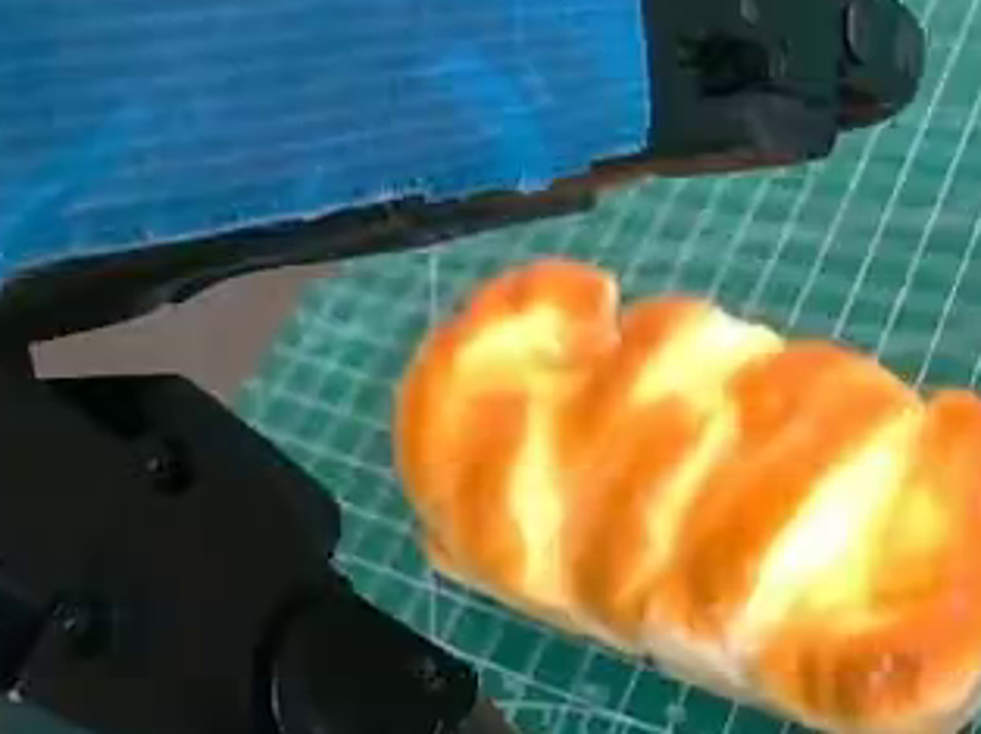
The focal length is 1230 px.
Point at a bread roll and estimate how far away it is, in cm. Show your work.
Pixel: (710, 495)
Opposite edges: (652, 658), (770, 332)
Size in the image = √((770 - 652)² + (658 - 332)²) = 347 px
Physical size ≈ 5.2 cm
Depth = focal length × physical size / size in the image = 1230 × 5.2 / 347 = 18.4 cm
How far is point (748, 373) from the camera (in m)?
0.18
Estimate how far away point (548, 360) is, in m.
0.19
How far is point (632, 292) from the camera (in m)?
0.27
